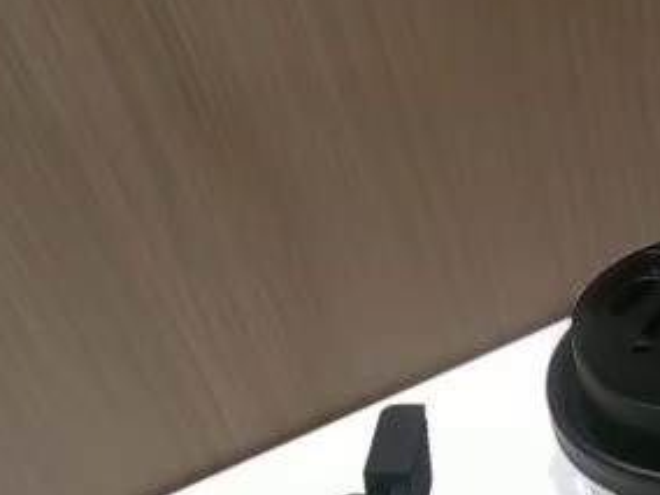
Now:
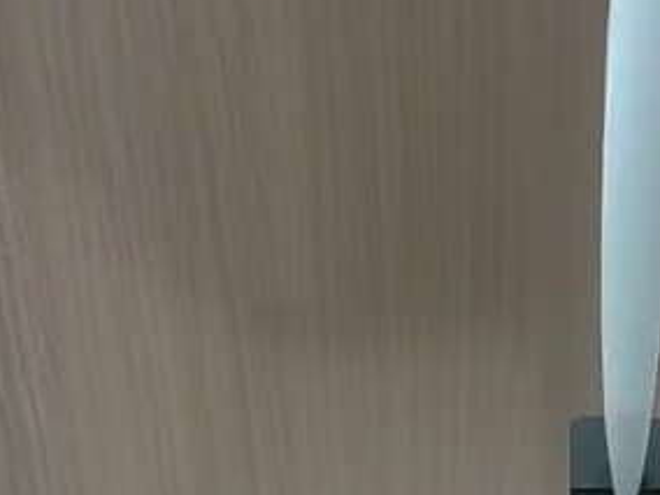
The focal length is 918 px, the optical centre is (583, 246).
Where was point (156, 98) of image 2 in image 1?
out of view
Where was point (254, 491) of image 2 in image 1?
[398, 94]
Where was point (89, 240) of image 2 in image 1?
out of view
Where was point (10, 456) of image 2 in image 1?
[174, 60]
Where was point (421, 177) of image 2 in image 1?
out of view
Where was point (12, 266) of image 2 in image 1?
out of view
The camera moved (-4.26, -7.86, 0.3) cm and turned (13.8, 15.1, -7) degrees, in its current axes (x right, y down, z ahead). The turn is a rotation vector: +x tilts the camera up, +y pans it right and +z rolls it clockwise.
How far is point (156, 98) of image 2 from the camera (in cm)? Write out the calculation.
Match in image 1: out of view, so can't triangulate
Depth ≈ 27.6 cm
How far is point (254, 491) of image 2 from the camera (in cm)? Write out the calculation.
Match in image 1: (398, 94)
Lens distortion: small
With the camera's turn undone = (398, 94) rotated by (-13.8, -15.1, 7) degrees = (138, 275)
Shift in y = 275 - 491 = -216 px
Pixels from centre = 275 - 246 = 29 px
Depth = (focal length * move down - pixels from centre * move ahead) / shift = (918 * (-7.86) - 29 * 0.3) / (-216) = (-7215.48 - 8.7) / (-216) = -7224.18 / (-216) = 33.4 cm
